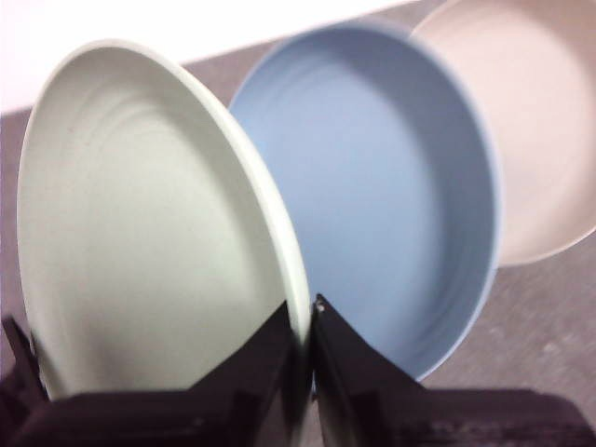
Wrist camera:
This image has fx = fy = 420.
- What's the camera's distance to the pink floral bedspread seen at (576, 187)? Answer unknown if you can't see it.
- unknown
- Where in the image do you see the blue plate, and how far from the camera (in centimeters)? Answer unknown if you can't see it.
- (391, 206), 23.8 centimeters
- How far does the camera sit from the surface at (99, 218)?
- 20.1 centimeters
